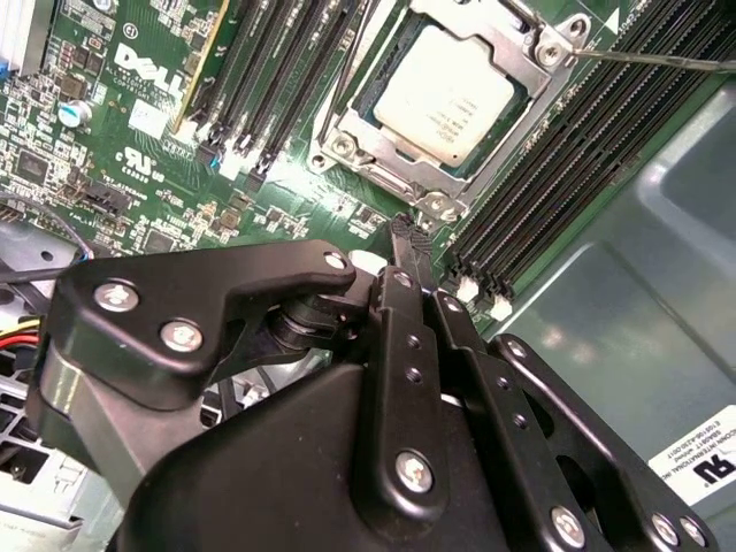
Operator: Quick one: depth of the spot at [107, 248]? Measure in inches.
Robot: 8.4 in
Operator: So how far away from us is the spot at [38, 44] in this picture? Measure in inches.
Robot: 6.3 in
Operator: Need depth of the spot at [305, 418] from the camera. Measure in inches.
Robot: 2.8 in
